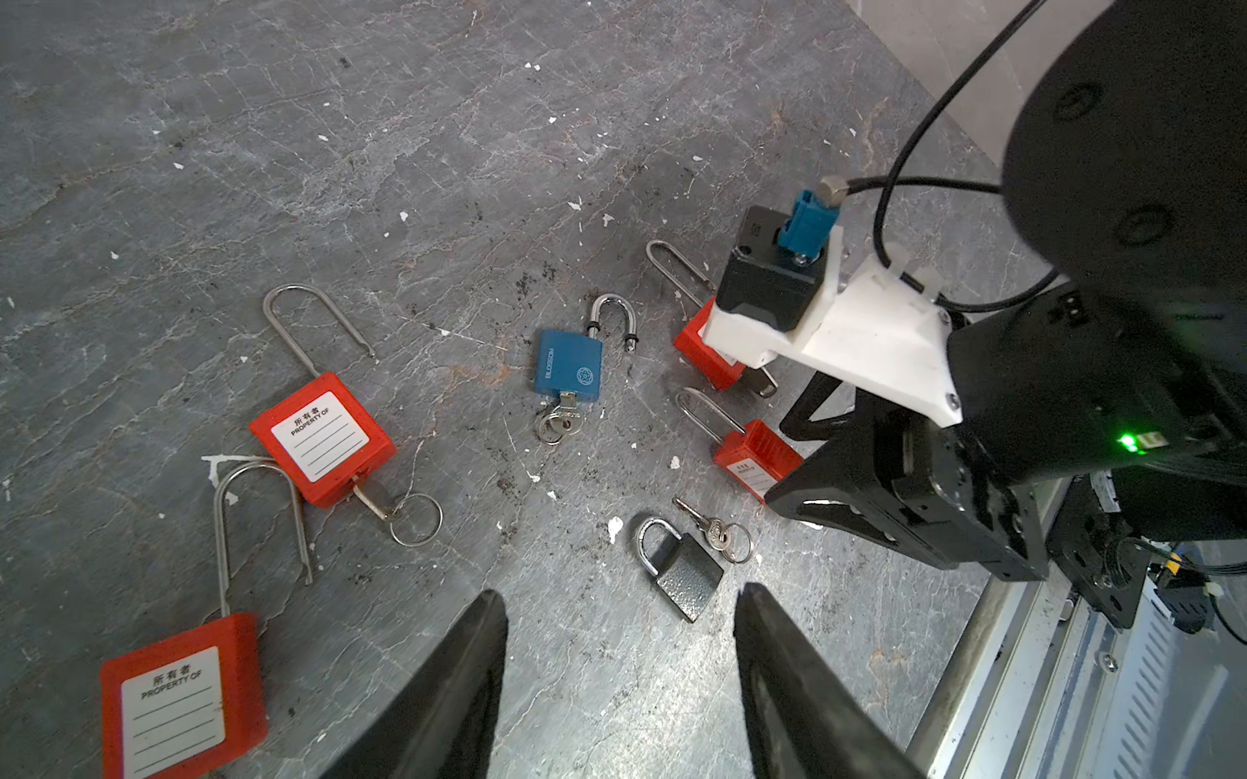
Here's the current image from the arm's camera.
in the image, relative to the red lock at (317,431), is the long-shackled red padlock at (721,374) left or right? right
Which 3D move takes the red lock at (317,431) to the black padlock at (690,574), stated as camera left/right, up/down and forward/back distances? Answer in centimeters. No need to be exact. 17 centimetres to the right, then 8 centimetres down, then 3 centimetres forward
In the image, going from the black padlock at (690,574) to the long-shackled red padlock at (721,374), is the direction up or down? up
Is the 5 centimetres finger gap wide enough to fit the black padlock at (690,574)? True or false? true
